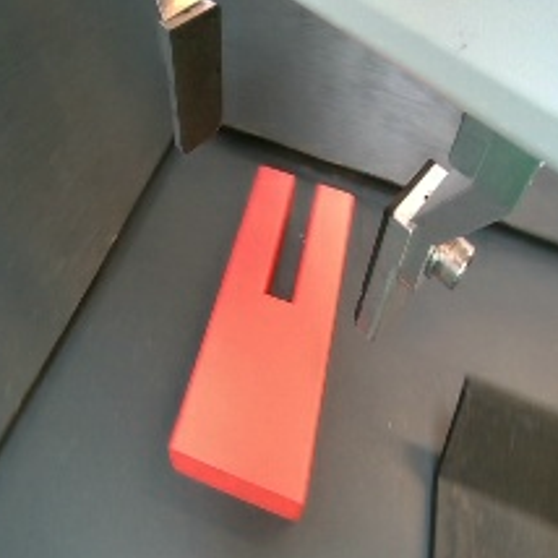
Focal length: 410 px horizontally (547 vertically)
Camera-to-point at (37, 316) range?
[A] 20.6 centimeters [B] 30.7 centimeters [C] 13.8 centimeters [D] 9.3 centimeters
A
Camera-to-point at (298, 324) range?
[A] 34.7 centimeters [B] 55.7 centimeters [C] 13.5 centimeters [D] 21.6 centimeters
D
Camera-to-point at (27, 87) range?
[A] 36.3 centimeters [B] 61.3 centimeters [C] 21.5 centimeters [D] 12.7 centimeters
C
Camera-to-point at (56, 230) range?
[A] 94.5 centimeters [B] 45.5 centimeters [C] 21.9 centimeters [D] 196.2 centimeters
C
